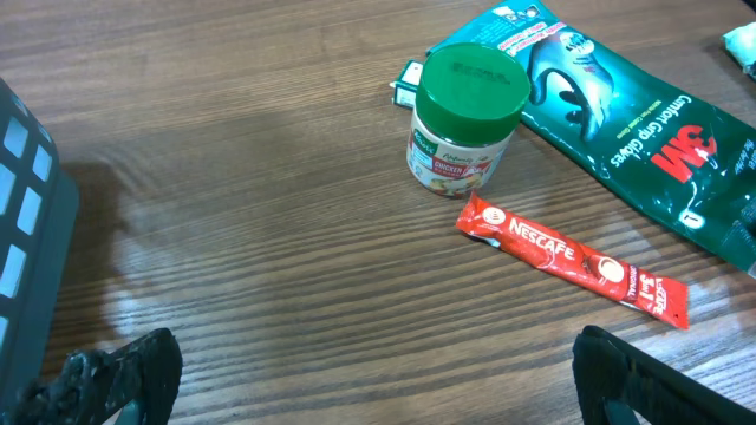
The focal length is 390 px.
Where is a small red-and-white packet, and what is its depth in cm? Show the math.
Location: (536, 243)
Endpoints: (462, 212), (686, 309)
Span in the image = √((686 − 462)² + (309 − 212)²) = 244 px
Real span ≈ 15.2 cm
Depth = focal length × real span ÷ span in the image = 390 × 15.2 ÷ 244 = 24.3 cm
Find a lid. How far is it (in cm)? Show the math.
Location: (474, 89)
Endpoints: (421, 78), (521, 111)
Span in the image = √((521 − 421)² + (111 − 78)²) = 105 px
Real span ≈ 6.1 cm
Depth = focal length × real span ÷ span in the image = 390 × 6.1 ÷ 105 = 22.7 cm
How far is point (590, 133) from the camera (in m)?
0.301
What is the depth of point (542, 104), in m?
0.312
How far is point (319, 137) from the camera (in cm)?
30.7
